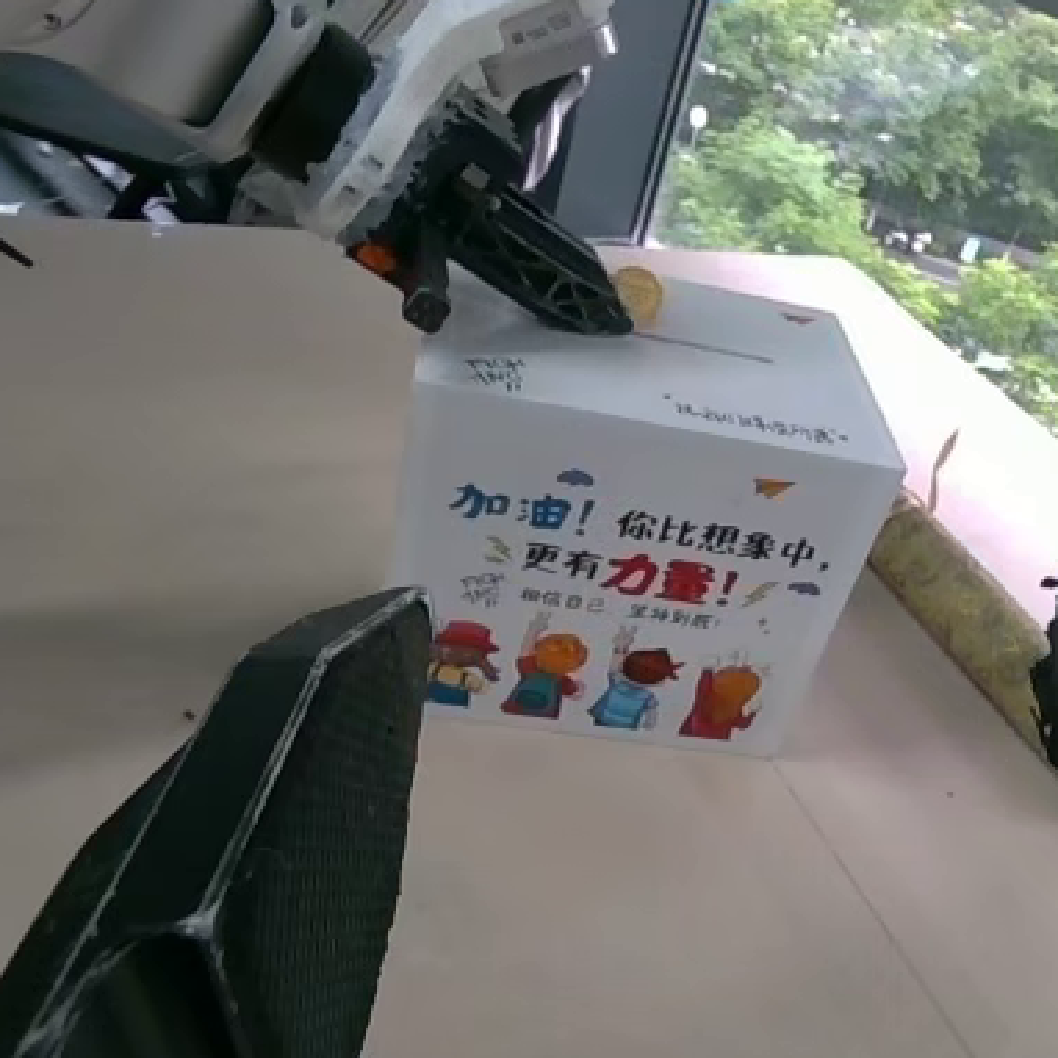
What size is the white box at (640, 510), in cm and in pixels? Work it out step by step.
Actual size ≈ 16.6 cm
Edges: (405, 482), (873, 538)
Apparent size = √((873 - 405)² + (538 - 482)²) = 471 px
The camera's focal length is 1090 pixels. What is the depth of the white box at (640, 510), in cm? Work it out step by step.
Distance = focal length · actual size / apparent size = 1090 · 16.6 / 471 = 38.4 cm
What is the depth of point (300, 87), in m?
0.32
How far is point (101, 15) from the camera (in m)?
0.29
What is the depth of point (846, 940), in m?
0.39
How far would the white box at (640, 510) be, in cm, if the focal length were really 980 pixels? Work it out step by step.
Distance = focal length · actual size / apparent size = 980 · 16.6 / 471 = 34.5 cm
